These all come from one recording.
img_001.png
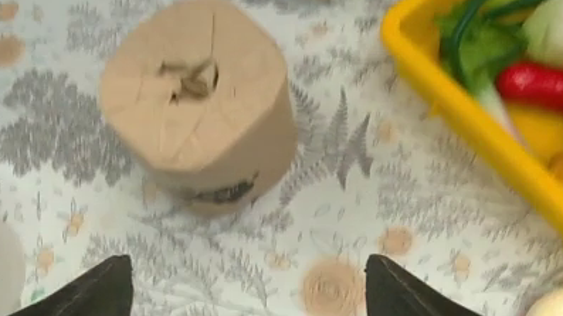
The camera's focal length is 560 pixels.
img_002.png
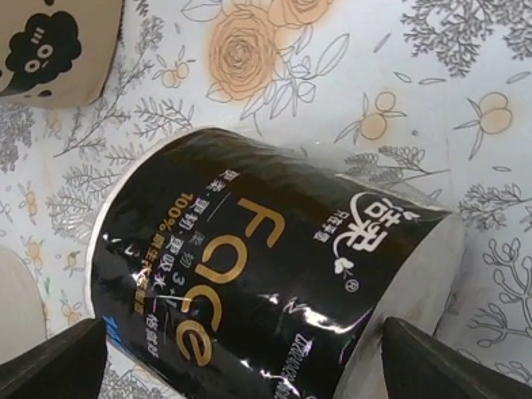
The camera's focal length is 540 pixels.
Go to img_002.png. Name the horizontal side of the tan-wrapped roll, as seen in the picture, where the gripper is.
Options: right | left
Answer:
right
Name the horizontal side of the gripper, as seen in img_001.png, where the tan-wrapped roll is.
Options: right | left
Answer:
left
